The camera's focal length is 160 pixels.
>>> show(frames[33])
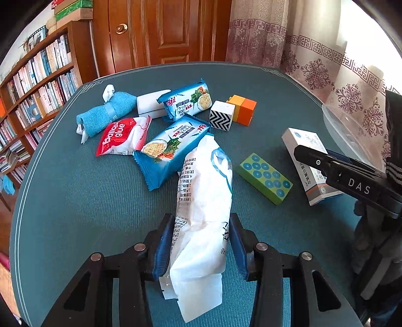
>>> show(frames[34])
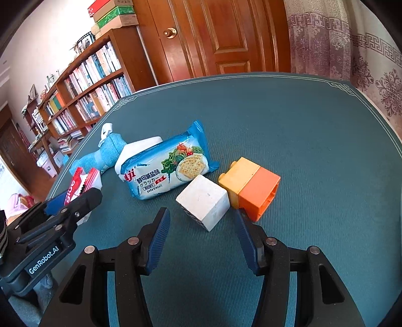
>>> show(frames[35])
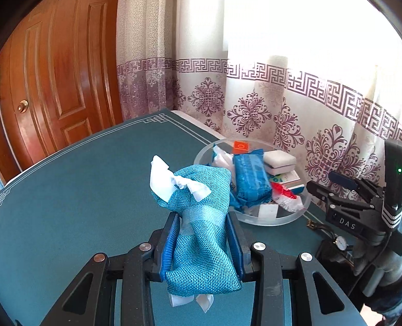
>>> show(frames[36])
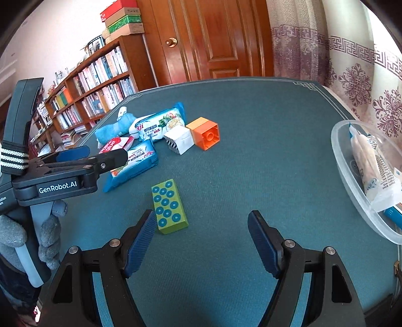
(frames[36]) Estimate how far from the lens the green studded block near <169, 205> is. 0.157 metres
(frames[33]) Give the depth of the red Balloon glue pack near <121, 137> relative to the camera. 0.161 metres
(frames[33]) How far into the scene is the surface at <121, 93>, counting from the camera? 0.204 metres
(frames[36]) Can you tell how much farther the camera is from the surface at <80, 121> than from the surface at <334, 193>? 0.998 metres
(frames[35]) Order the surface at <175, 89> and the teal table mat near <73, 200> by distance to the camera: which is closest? the teal table mat near <73, 200>
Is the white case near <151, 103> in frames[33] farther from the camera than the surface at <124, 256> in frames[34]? yes
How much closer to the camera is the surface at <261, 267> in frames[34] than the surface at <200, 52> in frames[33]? 0.679 metres
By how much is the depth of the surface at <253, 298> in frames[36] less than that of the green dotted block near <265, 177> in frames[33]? 0.060 metres
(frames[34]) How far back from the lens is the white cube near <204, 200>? 0.112 metres
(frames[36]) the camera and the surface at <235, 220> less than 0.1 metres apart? no
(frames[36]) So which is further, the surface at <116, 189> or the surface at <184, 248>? the surface at <116, 189>
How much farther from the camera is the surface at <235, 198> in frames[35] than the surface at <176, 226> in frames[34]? 0.067 metres
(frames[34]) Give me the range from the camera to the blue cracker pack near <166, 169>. 0.140 metres
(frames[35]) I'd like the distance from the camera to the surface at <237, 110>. 0.372 metres
